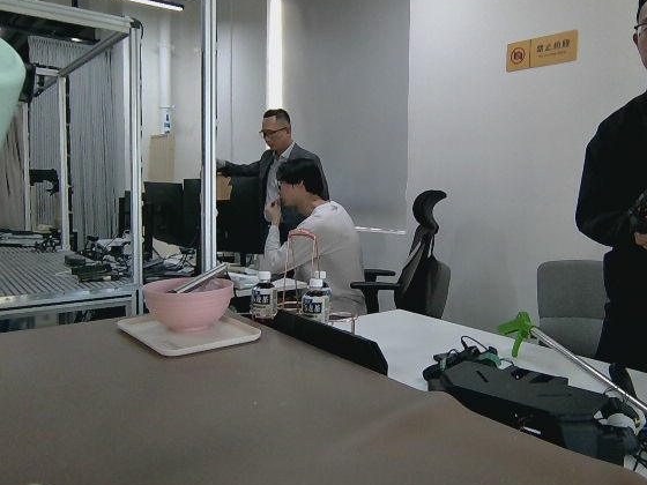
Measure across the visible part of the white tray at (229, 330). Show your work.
Physical size ≈ 26.9 cm
Opposite edges: (130, 335), (259, 337)
Apparent size = √((259 − 130)² + (337 − 335)²) = 129 px
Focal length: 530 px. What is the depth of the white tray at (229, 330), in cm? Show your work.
Depth = focal length × physical size ÷ apparent size = 530 × 26.9 ÷ 129 = 110.5 cm
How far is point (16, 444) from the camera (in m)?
0.664
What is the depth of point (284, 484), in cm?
58.6
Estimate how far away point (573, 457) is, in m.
0.649
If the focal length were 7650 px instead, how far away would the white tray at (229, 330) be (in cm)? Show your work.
Depth = focal length × physical size ÷ apparent size = 7650 × 26.9 ÷ 129 = 1595.2 cm
